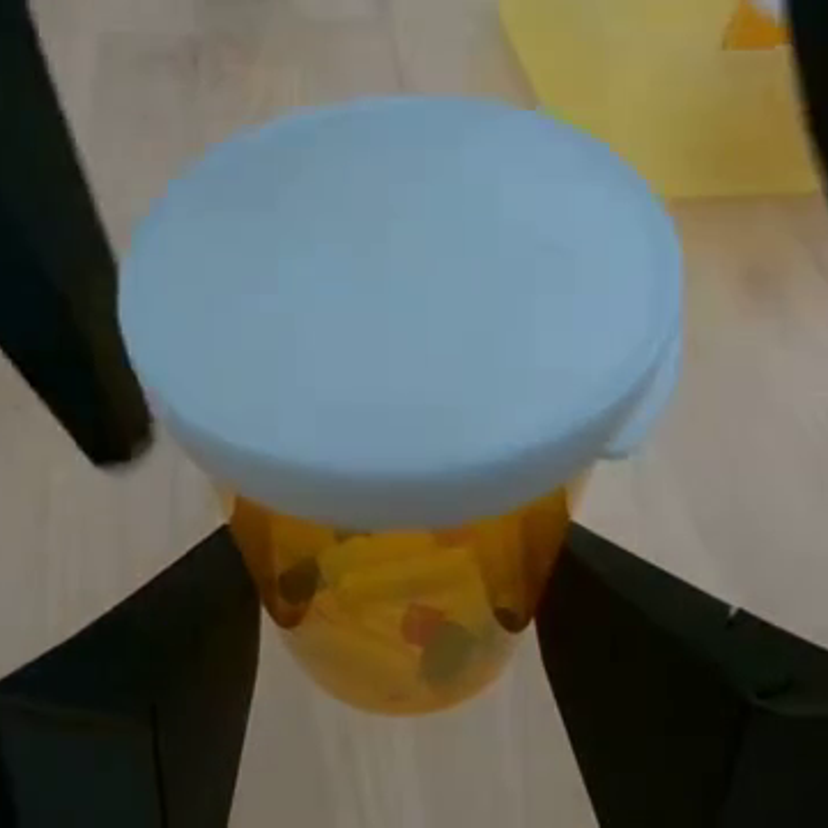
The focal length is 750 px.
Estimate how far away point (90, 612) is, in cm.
19.7
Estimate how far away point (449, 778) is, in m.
0.177
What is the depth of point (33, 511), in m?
0.213
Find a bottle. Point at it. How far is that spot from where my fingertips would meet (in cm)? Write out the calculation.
Where the fingertips would meet: pixel (389, 545), depth: about 10.9 cm
Bottle: pixel (403, 265), depth: about 5.9 cm
Ahead = object depth - fingertip depth = 5.9 - 10.9 = -5.0 cm
Right of the fingertips: about -0.4 cm
Down from the fingertips: about -3.1 cm
Distance = sqrt(ahead^2 + right^2 + down^2) = sqrt((-5.0)^2 + (-0.4)^2 + (-3.1)^2) = 5.9 cm
